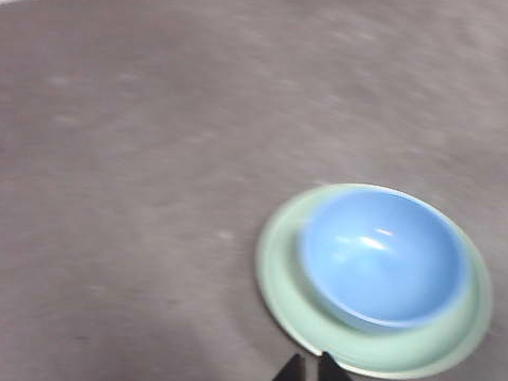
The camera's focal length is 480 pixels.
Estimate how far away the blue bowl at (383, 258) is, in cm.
43.2
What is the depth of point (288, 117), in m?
0.577
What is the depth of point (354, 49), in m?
0.680
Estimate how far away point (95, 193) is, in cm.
47.6
